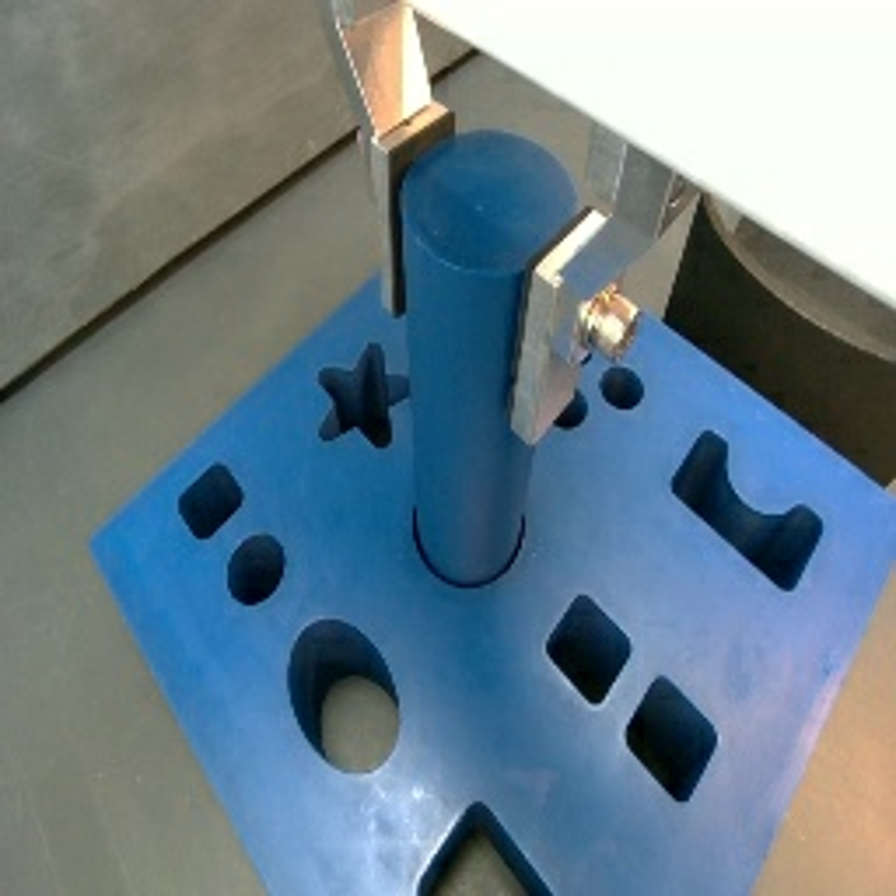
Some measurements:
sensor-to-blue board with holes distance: 18 cm.
